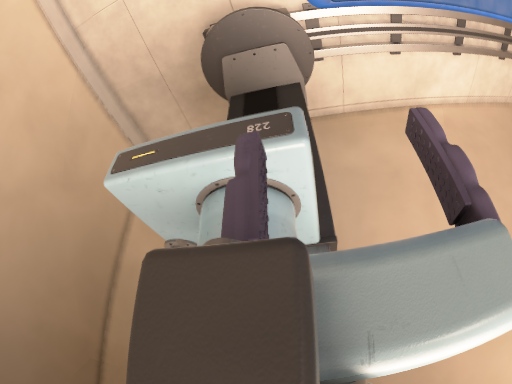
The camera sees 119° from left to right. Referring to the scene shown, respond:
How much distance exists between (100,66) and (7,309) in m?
1.209

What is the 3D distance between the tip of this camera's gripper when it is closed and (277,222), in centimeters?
20.3

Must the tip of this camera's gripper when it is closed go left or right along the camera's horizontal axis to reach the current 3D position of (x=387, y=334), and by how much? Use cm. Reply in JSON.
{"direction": "right", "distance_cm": 2.4}

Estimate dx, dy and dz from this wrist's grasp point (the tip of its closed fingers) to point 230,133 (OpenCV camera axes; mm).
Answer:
(-37, -53, 198)

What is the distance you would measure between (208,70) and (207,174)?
71.2cm

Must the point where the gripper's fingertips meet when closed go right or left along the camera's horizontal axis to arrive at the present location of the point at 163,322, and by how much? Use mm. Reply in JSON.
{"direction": "left", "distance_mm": 19}

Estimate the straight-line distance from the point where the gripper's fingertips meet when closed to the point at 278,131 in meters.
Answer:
0.185

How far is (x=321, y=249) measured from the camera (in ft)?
1.636

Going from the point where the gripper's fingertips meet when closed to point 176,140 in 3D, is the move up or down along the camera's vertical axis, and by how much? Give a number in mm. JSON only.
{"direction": "up", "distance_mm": 51}

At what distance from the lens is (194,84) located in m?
1.166

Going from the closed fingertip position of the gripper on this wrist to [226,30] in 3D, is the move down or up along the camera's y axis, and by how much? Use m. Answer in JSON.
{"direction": "up", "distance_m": 0.543}

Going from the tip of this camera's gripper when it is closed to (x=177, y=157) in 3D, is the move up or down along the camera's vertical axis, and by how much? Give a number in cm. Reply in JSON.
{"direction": "up", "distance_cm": 2.3}

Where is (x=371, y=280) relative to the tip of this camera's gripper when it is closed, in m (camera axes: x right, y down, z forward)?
(0.022, 0.044, -0.068)

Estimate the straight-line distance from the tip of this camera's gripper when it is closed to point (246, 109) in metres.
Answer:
0.791

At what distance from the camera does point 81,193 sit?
92.3 centimetres

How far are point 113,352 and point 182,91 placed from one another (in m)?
1.334

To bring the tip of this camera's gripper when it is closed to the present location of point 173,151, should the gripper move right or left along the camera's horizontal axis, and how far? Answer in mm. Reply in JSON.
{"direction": "left", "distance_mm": 119}

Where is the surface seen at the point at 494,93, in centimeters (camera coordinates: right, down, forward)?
(161.9, -66.9, 100.3)

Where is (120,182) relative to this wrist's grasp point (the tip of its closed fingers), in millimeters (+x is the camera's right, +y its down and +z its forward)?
(-210, 9, 219)

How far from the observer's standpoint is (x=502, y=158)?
0.835m
